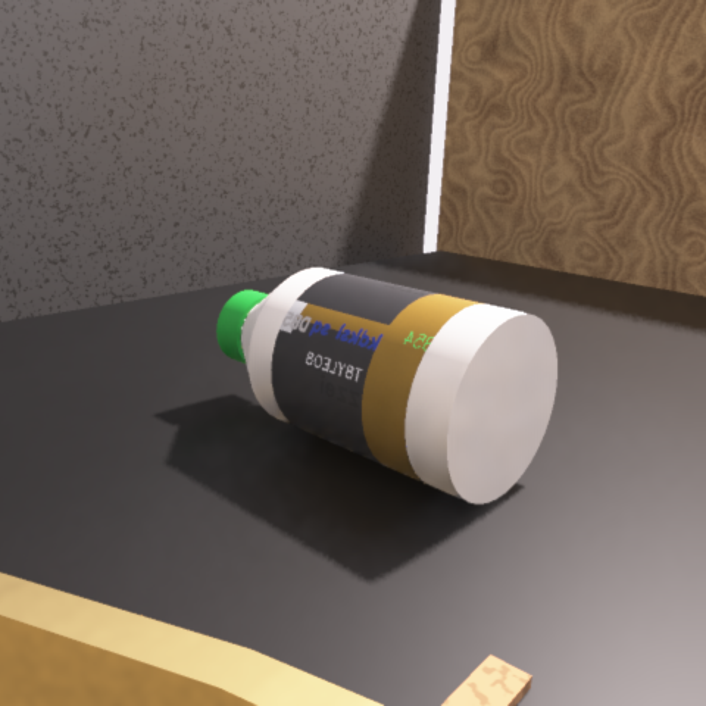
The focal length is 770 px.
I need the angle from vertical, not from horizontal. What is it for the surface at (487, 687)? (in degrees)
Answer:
90
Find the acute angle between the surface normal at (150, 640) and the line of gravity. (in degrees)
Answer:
0
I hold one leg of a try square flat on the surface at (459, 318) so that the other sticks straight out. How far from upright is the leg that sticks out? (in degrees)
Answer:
20
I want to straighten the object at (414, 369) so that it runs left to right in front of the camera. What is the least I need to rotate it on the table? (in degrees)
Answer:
43
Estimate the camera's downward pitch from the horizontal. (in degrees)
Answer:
17
